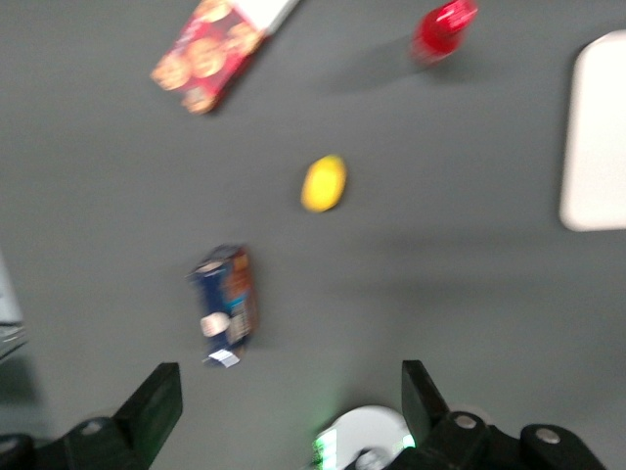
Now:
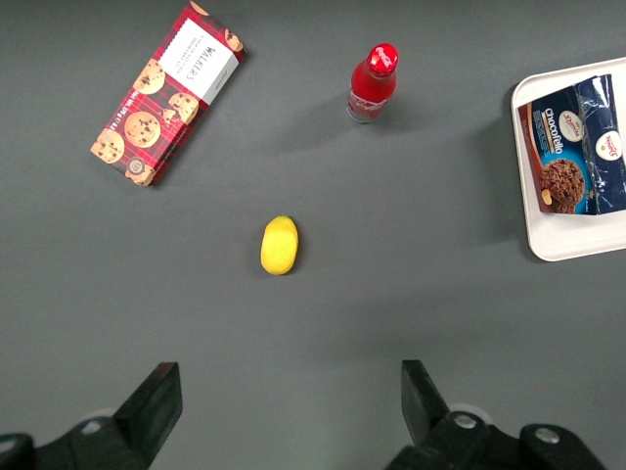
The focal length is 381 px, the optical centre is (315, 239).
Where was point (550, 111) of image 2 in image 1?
out of view
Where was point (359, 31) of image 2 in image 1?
out of view
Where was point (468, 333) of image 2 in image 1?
[550, 254]
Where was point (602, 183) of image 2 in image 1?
out of view
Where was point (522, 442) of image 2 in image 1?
on the gripper
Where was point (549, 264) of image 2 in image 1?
out of view
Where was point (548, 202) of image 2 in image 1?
out of view
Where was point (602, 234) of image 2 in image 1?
out of view
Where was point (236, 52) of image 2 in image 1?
out of view
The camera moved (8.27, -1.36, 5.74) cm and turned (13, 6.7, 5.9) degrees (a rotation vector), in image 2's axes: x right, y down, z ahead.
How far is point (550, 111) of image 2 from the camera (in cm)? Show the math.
In image 1: out of view, so can't triangulate
Estimated depth ≈ 48.1 cm
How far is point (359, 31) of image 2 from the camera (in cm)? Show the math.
In image 1: out of view, so can't triangulate
Estimated depth ≈ 52.6 cm
